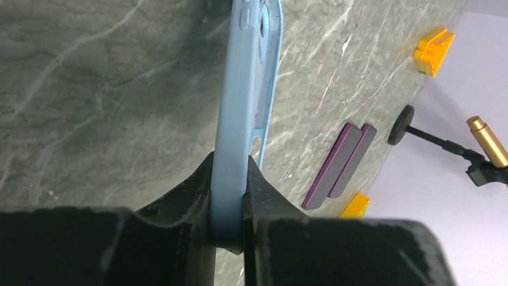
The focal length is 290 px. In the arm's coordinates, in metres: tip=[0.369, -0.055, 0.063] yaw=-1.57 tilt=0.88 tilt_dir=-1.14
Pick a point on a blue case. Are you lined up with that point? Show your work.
Blue case: pixel (256, 24)
Where the gripper would land if lowered vertically: (172, 122)
Error right in the image ≈ 0.008 m
Error up in the image ≈ 0.066 m
Image right, in the arm's axes = (cos(yaw), sin(yaw)) = (cos(-1.57), sin(-1.57)) = (0.001, -1.000)
Image up, in the arm's axes = (-sin(yaw), cos(yaw)) = (1.000, 0.001)
Move = error right × image right + error up × image up = 0.008 × (0.001, -1.000) + 0.066 × (1.000, 0.001) = (0.066, -0.008) m
New position = tip + move = (0.369, -0.055) + (0.066, -0.008) = (0.435, -0.063) m
Length of the move = √(0.066² + (-0.008)²) = 0.066 m
Lined up (within 0.02 m)? 0.066 ≥ 0.02, so no
